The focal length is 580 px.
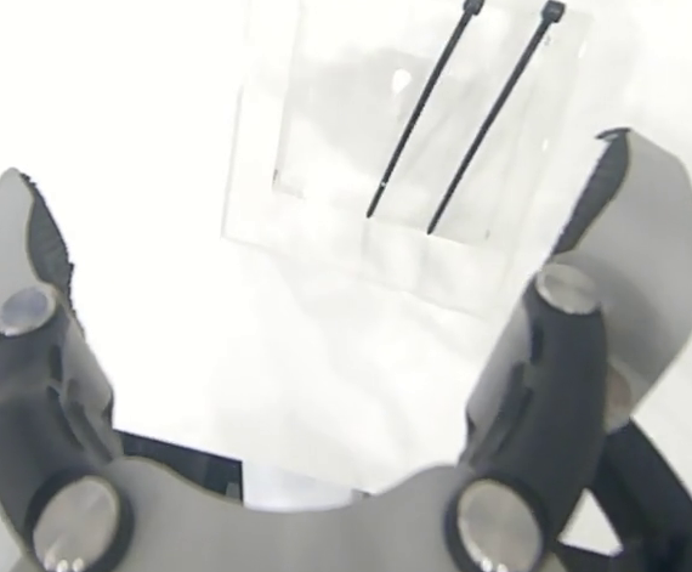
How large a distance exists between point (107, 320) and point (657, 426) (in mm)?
239

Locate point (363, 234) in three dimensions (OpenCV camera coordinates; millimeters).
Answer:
(8, -23, 218)

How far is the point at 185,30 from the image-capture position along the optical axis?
0.626 feet

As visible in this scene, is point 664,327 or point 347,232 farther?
point 347,232

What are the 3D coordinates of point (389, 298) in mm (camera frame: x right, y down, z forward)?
(18, 1, 230)

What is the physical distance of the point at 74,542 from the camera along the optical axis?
68 mm

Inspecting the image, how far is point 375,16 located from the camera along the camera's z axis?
17.3cm

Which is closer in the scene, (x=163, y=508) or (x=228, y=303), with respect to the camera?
(x=163, y=508)

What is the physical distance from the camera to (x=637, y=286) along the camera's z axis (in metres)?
0.07

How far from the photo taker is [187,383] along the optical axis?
0.28 meters

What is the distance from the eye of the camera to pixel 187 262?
0.25m

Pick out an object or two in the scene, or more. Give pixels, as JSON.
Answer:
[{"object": "clear square sheet", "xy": [299, 88]}]

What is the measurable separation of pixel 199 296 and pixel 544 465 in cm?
20.4

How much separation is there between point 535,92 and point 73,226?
0.687 feet

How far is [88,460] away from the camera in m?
0.07

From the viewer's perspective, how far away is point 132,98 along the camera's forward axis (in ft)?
0.69

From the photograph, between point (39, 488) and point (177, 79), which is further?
point (177, 79)

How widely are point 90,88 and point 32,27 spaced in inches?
1.44
